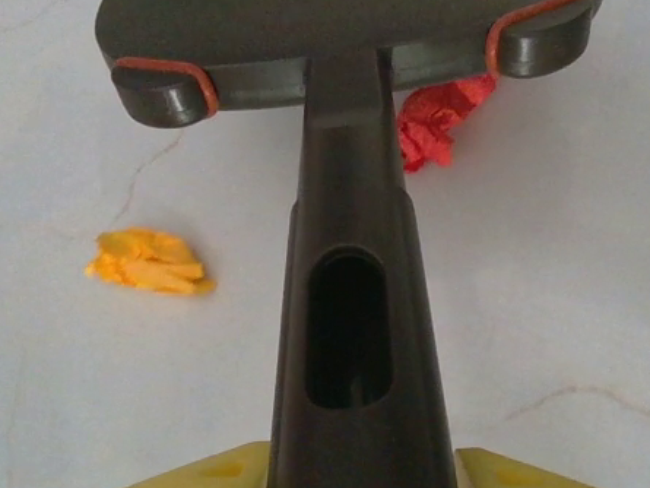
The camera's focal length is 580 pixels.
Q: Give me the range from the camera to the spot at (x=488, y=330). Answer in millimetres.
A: about 217 mm
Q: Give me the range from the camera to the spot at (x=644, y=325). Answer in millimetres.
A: about 199 mm
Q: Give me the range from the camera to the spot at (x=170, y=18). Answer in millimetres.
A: about 154 mm
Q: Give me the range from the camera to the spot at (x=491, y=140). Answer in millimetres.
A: about 237 mm
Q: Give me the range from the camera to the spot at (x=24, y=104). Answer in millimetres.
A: about 335 mm
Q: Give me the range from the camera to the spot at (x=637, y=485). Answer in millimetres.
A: about 186 mm
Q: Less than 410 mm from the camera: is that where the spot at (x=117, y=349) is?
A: yes
